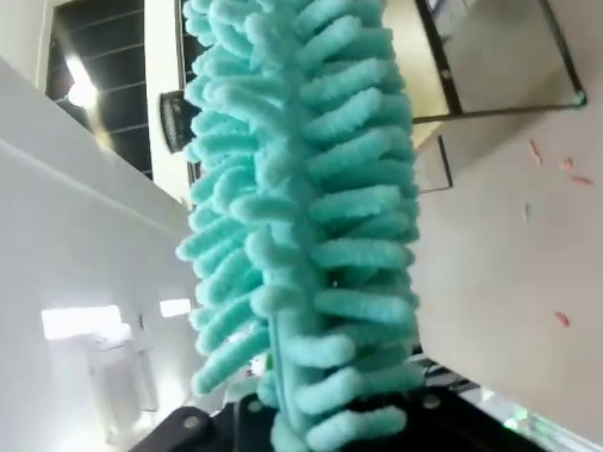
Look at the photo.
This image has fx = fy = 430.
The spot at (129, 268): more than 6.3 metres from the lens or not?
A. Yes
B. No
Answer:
B.
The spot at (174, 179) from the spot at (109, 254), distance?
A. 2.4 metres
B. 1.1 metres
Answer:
A.
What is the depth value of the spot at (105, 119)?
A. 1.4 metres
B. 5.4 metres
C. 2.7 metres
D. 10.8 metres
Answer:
B.
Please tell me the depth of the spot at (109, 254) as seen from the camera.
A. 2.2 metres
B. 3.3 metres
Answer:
B.
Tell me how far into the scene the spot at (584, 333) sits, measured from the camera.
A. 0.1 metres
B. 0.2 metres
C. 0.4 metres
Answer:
C.
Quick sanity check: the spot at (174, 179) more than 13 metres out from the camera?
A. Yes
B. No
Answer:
B.
